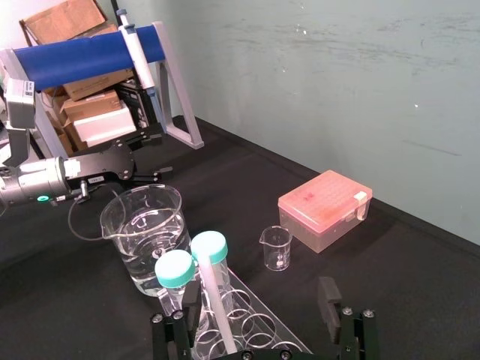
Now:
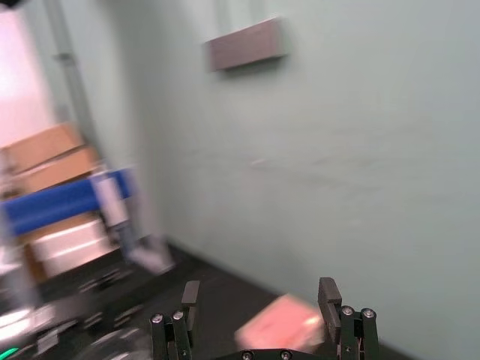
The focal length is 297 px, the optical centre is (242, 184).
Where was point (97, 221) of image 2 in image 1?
[127, 109]
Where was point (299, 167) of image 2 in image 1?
[356, 35]
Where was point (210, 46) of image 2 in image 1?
out of view
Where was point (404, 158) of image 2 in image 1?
out of view
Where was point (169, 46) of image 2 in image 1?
out of view
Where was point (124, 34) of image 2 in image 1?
out of view
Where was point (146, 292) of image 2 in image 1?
[179, 165]
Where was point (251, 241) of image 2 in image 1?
[287, 128]
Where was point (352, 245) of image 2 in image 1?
[405, 131]
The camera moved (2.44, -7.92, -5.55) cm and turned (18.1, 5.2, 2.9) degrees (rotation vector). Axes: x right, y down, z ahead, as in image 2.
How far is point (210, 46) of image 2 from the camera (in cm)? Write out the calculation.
Match in image 1: out of view, so can't triangulate
Estimated depth ≈ 88.1 cm
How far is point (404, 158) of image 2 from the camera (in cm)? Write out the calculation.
Match in image 1: out of view, so can't triangulate
Estimated depth ≈ 62.9 cm
